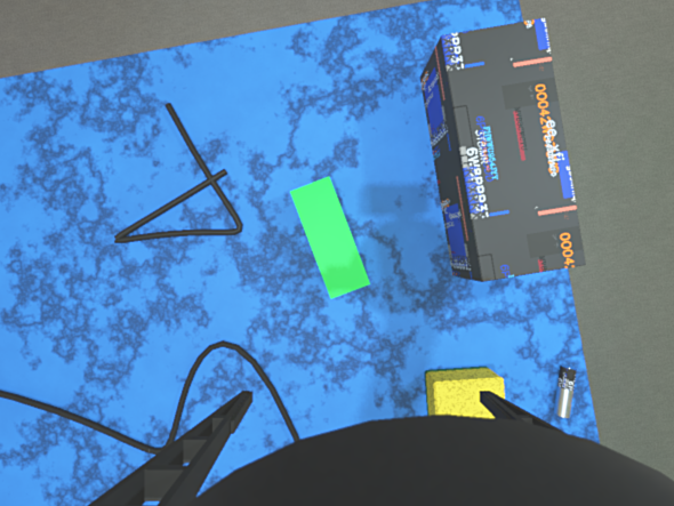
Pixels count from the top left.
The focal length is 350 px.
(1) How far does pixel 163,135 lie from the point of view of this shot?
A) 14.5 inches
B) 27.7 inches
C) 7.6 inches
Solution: A) 14.5 inches
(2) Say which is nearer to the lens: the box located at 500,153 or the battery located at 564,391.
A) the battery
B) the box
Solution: B) the box
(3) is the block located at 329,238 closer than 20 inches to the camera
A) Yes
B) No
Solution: A) Yes
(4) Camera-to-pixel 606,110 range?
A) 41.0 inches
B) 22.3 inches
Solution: A) 41.0 inches
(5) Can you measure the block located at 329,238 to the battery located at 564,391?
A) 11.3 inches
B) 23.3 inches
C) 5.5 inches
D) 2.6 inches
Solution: A) 11.3 inches
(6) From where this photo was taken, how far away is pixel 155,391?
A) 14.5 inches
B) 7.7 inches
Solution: A) 14.5 inches
